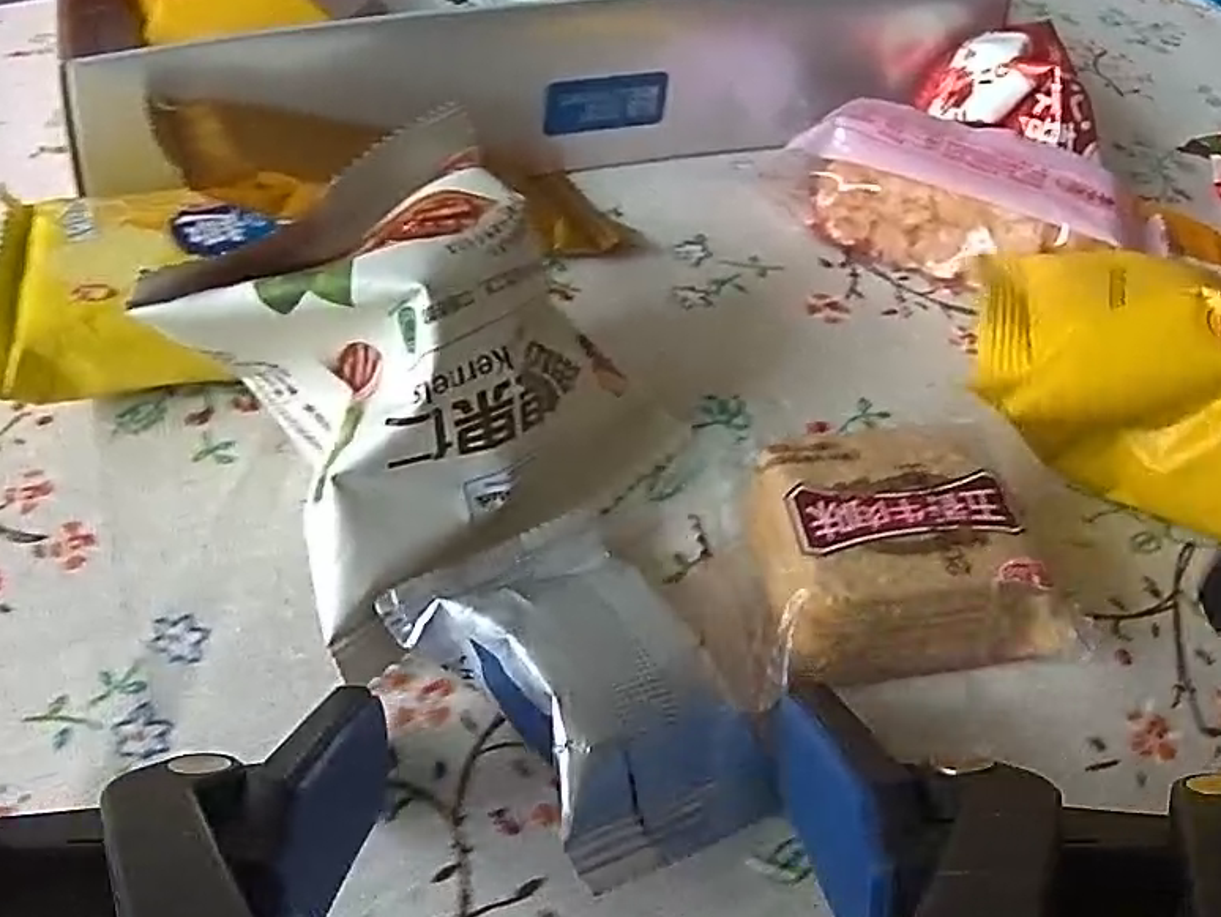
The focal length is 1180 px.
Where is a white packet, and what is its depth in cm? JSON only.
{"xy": [398, 332], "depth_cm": 16.4}
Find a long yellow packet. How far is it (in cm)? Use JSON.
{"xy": [1213, 411], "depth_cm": 18.2}
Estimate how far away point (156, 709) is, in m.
0.17
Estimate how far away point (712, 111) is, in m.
0.29
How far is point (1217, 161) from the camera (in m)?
0.30
